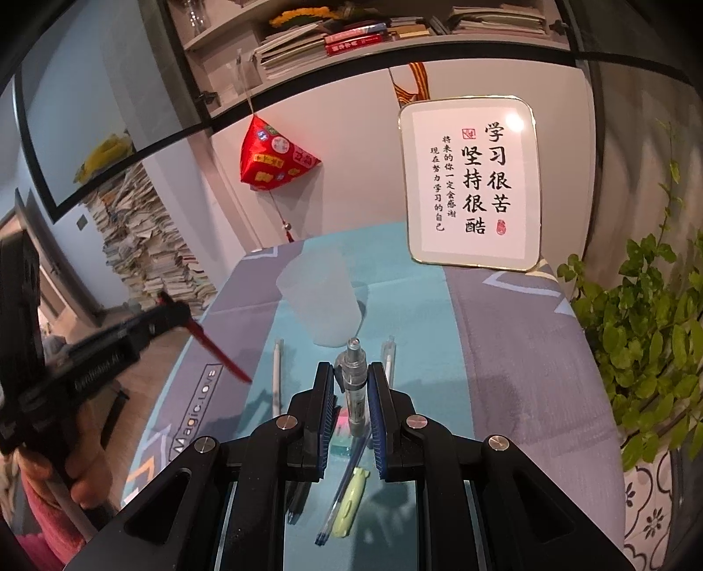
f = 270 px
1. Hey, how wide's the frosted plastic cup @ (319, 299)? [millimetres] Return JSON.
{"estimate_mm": 74}
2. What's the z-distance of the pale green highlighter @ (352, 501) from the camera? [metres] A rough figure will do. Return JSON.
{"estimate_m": 0.17}
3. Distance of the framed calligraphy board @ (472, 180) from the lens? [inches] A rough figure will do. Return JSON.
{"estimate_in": 12}
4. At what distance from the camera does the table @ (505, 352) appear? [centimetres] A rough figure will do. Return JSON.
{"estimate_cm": 24}
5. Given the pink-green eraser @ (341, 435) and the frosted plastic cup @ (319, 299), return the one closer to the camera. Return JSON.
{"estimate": "pink-green eraser"}
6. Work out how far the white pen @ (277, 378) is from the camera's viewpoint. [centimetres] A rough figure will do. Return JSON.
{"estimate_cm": 30}
